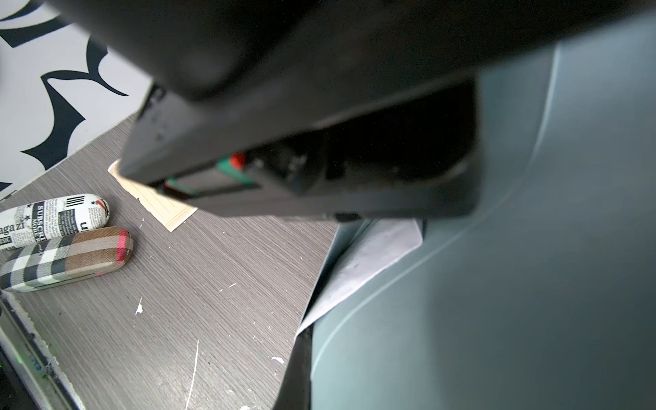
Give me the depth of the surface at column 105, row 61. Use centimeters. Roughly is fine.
45 centimeters or so.
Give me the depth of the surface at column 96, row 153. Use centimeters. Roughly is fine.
43 centimeters or so.
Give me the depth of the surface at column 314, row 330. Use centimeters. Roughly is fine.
8 centimeters or so.
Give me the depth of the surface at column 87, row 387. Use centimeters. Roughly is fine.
28 centimeters or so.
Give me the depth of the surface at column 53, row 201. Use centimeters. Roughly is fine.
34 centimeters or so.
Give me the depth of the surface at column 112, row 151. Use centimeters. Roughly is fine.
43 centimeters or so.
